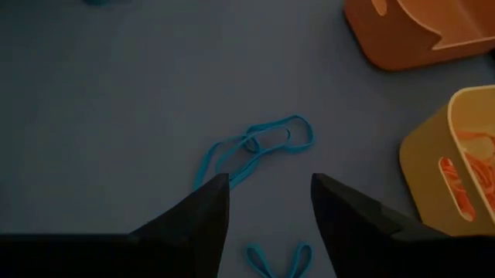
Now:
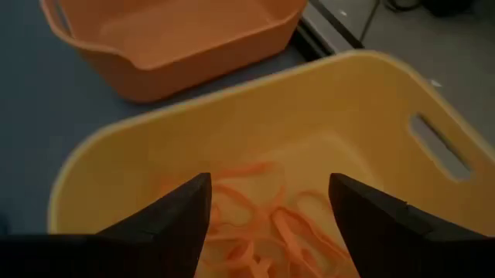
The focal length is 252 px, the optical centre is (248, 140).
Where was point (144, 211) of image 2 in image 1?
on the gripper
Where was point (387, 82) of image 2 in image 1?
out of view
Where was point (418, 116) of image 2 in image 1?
out of view
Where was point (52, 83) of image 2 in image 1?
[313, 36]
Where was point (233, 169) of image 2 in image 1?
[453, 134]
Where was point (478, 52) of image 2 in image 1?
out of view
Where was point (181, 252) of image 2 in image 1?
on the gripper
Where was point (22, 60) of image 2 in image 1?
[288, 13]
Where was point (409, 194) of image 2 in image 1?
out of view
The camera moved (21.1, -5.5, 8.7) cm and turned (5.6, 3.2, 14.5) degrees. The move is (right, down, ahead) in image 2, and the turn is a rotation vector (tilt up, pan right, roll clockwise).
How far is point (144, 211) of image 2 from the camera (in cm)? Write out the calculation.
Same point in image 1: it moves with the camera, so can't triangulate
Depth by eye ~ 6.9 cm
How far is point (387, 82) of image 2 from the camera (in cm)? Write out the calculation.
Same point in image 1: out of view, so can't triangulate
Depth by eye ~ 16.8 cm
